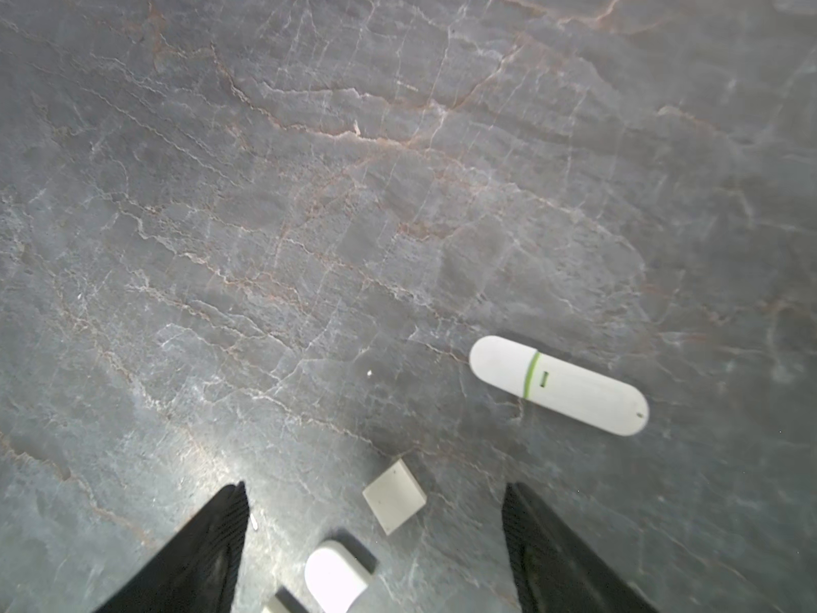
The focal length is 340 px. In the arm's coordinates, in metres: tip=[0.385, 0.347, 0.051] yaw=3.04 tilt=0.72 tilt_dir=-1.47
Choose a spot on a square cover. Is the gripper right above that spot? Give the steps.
Square cover: at (394, 496)
Where the gripper would land: (392, 475)
Error right in the image ≈ 0.001 m
Error up in the image ≈ -0.007 m
Image right, in the arm's axes = (cos(yaw), sin(yaw)) = (cos(3.04), sin(3.04)) = (-0.995, 0.101)
Image up, in the arm's axes = (-sin(yaw), cos(yaw)) = (-0.101, -0.995)
Move = error right × image right + error up × image up = 0.001 × (-0.995, 0.101) + (-0.007) × (-0.101, -0.995) = (0.000, 0.007) m
New position = tip + move = (0.385, 0.347) + (0.000, 0.007) = (0.385, 0.354) m
Distance to move = √(0.000² + 0.007²) = 0.007 m
Lined up (within 0.02 m)? 0.007 < 0.02, so yes
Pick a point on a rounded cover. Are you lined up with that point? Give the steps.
Rounded cover: at (335, 578)
Where the gripper would land: (392, 475)
Error right in the image ≈ -0.021 m
Error up in the image ≈ -0.033 m
Image right, in the arm's axes = (cos(yaw), sin(yaw)) = (cos(3.04), sin(3.04)) = (-0.995, 0.101)
Image up, in the arm's axes = (-sin(yaw), cos(yaw)) = (-0.101, -0.995)
Move = error right × image right + error up × image up = -0.021 × (-0.995, 0.101) + (-0.033) × (-0.101, -0.995) = (0.024, 0.031) m
New position = tip + move = (0.385, 0.347) + (0.024, 0.031) = (0.409, 0.378) m
Distance to move = √(0.024² + 0.031²) = 0.039 m
Lined up (within 0.02 m)? 0.039 ≥ 0.02, so no
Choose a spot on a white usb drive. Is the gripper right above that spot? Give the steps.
White usb drive: at (557, 384)
Where the gripper would land: (392, 475)
Error right in the image ≈ 0.058 m
Error up in the image ≈ 0.030 m
Image right, in the arm's axes = (cos(yaw), sin(yaw)) = (cos(3.04), sin(3.04)) = (-0.995, 0.101)
Image up, in the arm's axes = (-sin(yaw), cos(yaw)) = (-0.101, -0.995)
Move = error right × image right + error up × image up = 0.058 × (-0.995, 0.101) + 0.030 × (-0.101, -0.995) = (-0.061, -0.024) m
New position = tip + move = (0.385, 0.347) + (-0.061, -0.024) = (0.324, 0.323) m
Distance to move = √((-0.061)² + (-0.024)²) = 0.066 m
Lined up (within 0.02 m)? 0.066 ≥ 0.02, so no
